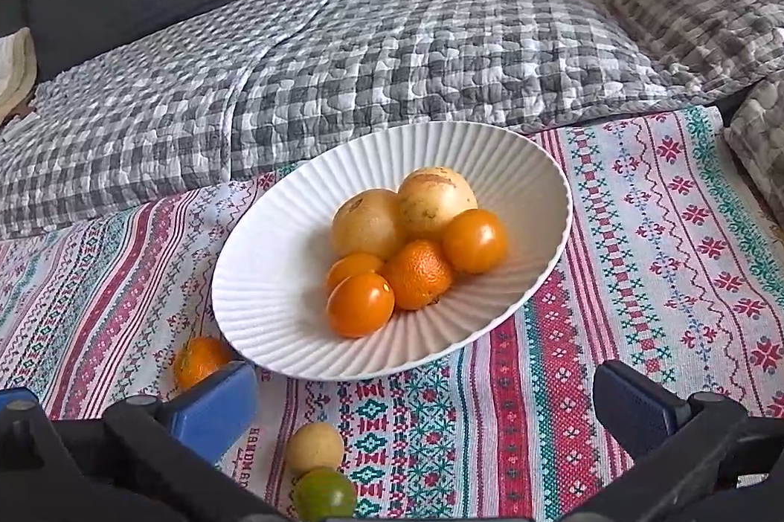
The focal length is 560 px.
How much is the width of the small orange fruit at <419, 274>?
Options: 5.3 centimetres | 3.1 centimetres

3.1 centimetres

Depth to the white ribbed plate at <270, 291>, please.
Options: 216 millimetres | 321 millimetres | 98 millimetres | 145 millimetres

321 millimetres

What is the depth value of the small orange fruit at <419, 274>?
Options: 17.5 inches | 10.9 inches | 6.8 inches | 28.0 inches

10.9 inches

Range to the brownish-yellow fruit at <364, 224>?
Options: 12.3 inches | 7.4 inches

12.3 inches

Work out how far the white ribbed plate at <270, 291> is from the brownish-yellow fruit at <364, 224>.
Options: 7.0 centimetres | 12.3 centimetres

7.0 centimetres

